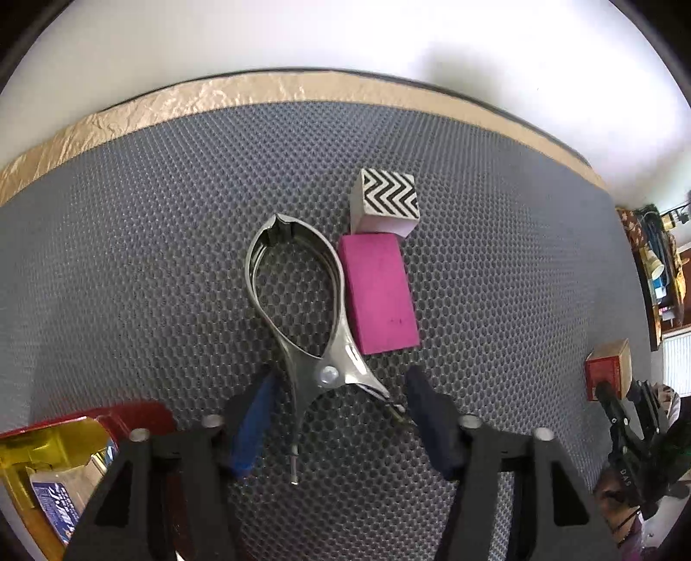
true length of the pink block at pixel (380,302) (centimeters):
6
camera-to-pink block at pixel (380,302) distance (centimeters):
13
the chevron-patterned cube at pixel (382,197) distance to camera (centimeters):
13
